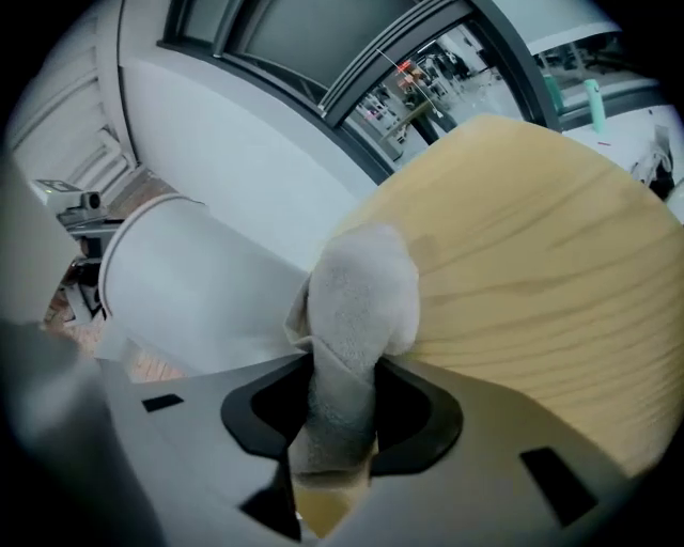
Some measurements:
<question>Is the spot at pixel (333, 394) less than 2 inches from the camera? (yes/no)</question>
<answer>No</answer>
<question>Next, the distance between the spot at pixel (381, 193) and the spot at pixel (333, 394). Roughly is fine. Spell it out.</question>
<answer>Fifteen inches</answer>
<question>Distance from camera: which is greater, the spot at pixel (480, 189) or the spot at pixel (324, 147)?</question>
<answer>The spot at pixel (324, 147)</answer>
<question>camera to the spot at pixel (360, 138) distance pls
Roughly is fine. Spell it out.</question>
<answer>Thirty-two inches</answer>
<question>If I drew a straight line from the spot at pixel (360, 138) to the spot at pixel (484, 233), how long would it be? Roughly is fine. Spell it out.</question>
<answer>Forty-one inches</answer>
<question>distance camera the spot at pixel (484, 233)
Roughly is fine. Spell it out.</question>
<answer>Four inches</answer>
